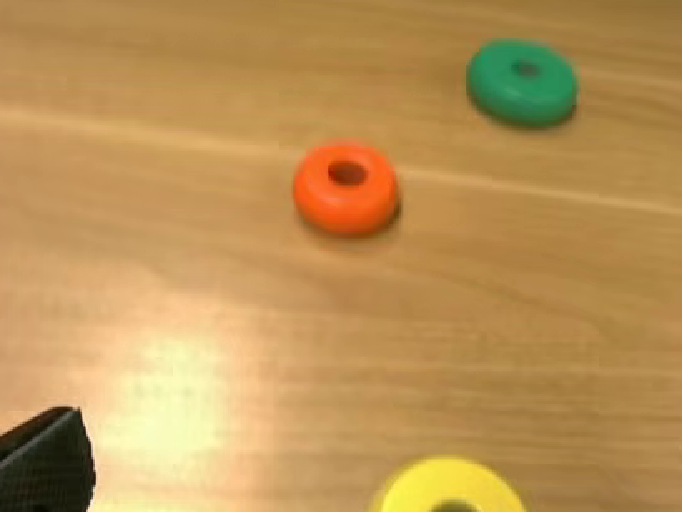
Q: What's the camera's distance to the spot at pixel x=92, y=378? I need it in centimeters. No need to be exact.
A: 22 centimeters
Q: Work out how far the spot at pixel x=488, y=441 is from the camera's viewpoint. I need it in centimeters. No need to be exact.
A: 21 centimeters
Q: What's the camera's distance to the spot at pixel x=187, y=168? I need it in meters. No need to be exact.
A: 0.29 meters
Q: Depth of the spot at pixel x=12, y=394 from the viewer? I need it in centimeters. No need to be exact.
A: 21 centimeters
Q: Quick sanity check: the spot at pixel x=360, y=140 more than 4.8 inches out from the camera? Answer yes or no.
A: yes
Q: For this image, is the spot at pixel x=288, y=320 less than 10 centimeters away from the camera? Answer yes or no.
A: no
